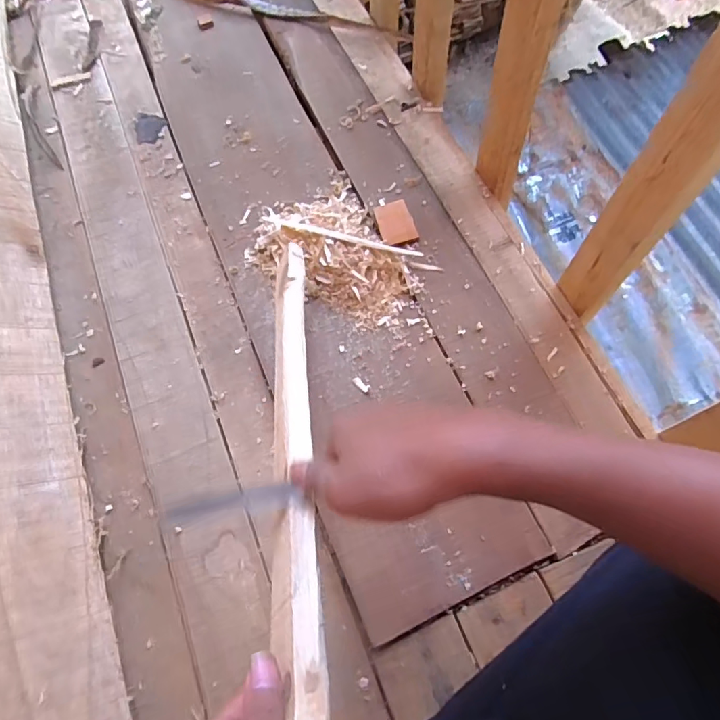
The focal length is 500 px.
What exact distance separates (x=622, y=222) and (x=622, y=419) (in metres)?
0.210

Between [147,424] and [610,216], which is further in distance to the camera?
[147,424]

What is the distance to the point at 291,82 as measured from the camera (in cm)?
76.6

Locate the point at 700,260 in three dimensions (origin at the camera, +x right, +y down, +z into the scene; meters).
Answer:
(0.842, -0.246, 1.237)

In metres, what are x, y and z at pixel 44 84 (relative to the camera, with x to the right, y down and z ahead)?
(-0.488, -0.426, 0.773)

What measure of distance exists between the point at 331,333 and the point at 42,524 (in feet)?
1.125

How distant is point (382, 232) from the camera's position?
2.079 feet

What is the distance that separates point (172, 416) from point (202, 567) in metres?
0.164

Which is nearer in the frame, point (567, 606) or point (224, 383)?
point (567, 606)

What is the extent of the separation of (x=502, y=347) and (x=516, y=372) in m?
0.034

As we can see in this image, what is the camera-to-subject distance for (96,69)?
78.5 cm

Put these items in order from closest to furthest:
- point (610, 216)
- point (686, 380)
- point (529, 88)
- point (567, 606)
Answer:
point (567, 606) → point (610, 216) → point (529, 88) → point (686, 380)

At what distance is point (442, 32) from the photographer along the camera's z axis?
0.672 meters

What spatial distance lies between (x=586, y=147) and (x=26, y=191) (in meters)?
1.187

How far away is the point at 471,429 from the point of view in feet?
0.856

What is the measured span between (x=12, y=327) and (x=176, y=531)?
0.961ft

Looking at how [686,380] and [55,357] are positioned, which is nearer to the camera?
[55,357]

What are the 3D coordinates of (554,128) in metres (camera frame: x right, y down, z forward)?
(0.474, -0.567, 1.220)

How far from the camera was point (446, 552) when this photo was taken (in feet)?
1.607

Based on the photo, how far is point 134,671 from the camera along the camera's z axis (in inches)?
18.02

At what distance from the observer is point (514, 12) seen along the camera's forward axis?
1.605ft

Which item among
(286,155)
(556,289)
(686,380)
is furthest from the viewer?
(686,380)

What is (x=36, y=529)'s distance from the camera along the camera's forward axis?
1.517 ft
